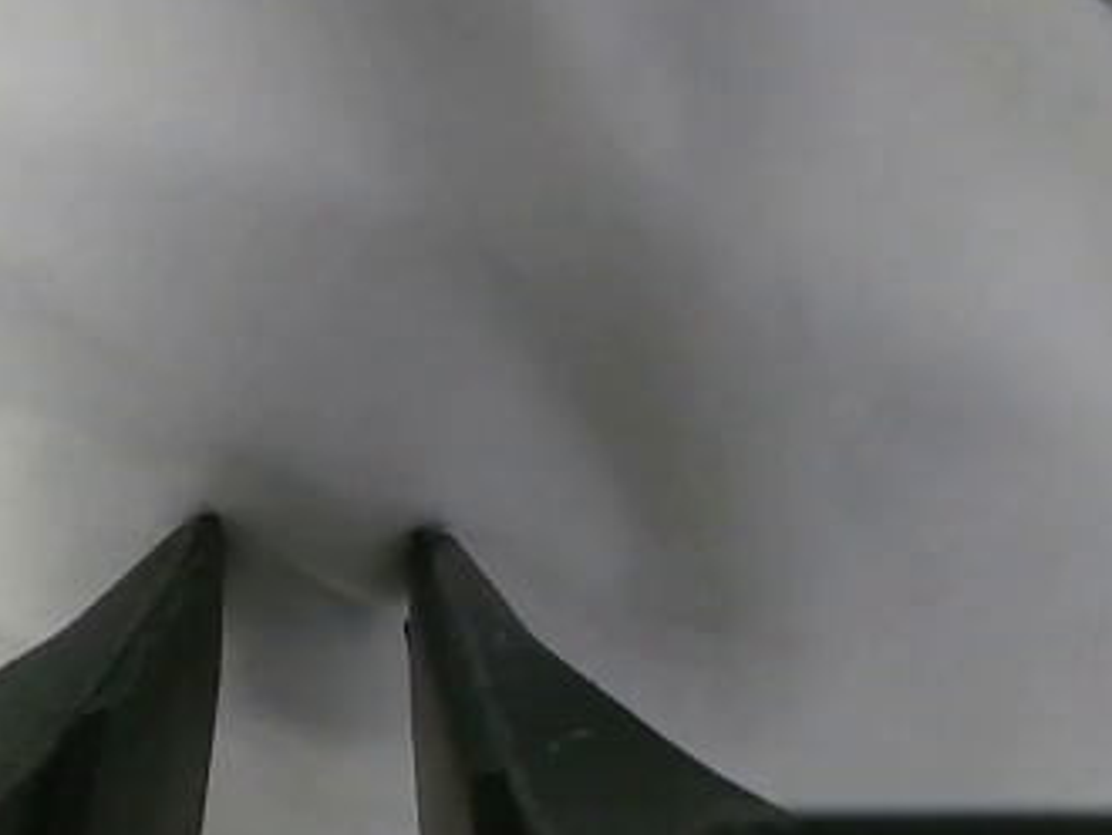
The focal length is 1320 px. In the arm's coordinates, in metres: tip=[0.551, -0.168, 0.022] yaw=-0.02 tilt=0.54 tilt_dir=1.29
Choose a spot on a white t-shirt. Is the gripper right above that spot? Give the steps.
White t-shirt: at (338, 62)
Spot straight below the gripper: (308, 532)
Error right in the image ≈ 0.003 m
Error up in the image ≈ 0.054 m
Image right, in the arm's axes = (cos(yaw), sin(yaw)) = (cos(-0.02), sin(-0.02)) = (1.000, -0.020)
Image up, in the arm's axes = (-sin(yaw), cos(yaw)) = (0.020, 1.000)
Move = error right × image right + error up × image up = 0.003 × (1.000, -0.020) + 0.054 × (0.020, 1.000) = (0.004, 0.054) m
New position = tip + move = (0.551, -0.168) + (0.004, 0.054) = (0.555, -0.114) m
Distance to move = √(0.004² + 0.054²) = 0.054 m
Lined up (within 0.02 m)? 0.054 ≥ 0.02, so no
